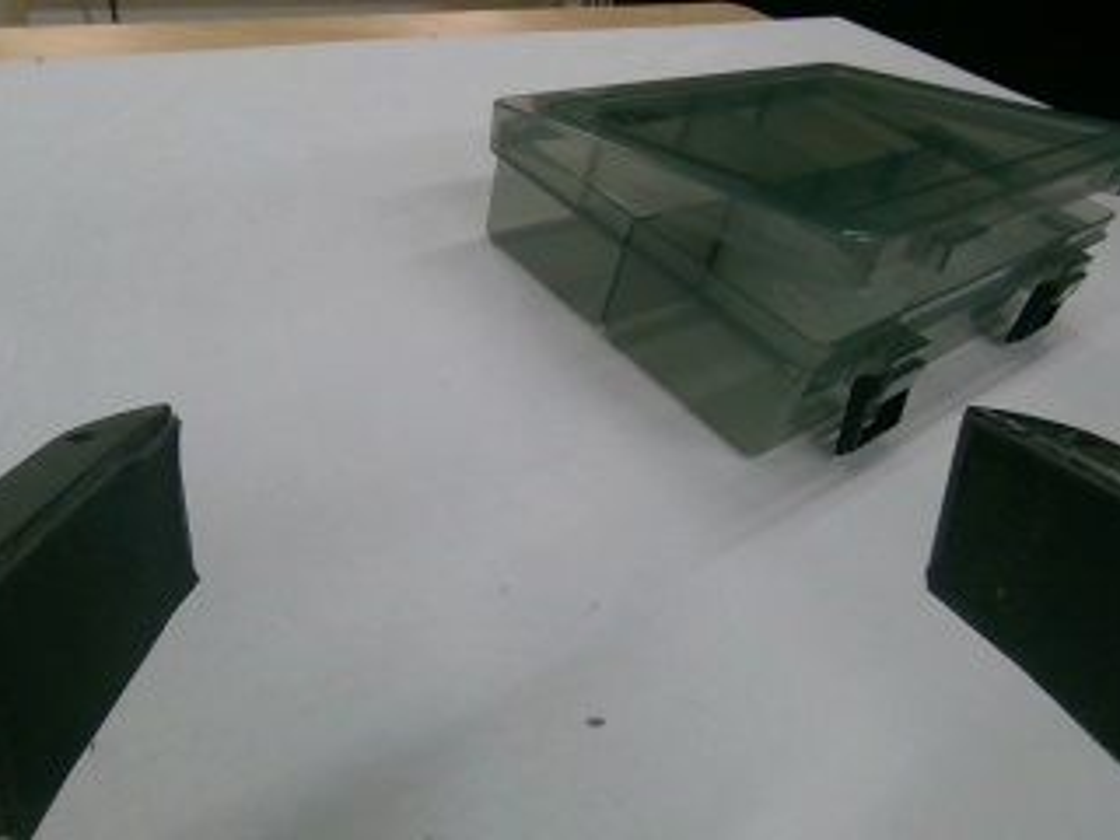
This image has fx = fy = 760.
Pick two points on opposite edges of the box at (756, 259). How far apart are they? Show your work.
True span ≈ 20.1 cm
Edge pixels: (516, 259), (1090, 259)
Apparent span = 1090 − 516 = 574 px
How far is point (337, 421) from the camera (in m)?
0.196
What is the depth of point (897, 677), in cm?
16.6
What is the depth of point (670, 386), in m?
0.222
